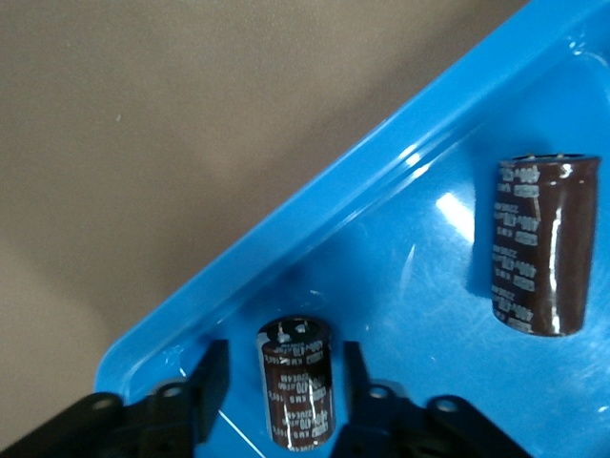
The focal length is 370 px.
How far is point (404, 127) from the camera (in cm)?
11.1
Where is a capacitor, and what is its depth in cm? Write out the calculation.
Location: (293, 343)
Endpoints: (263, 385), (332, 382)
Apparent size = √((332 − 263)² + (385 − 382)²) = 69 px
Actual size ≈ 2.7 cm
Depth = focal length × actual size / apparent size = 370 × 2.7 / 69 = 14.5 cm
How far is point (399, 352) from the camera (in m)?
0.165
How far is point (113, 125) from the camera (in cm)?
15.1
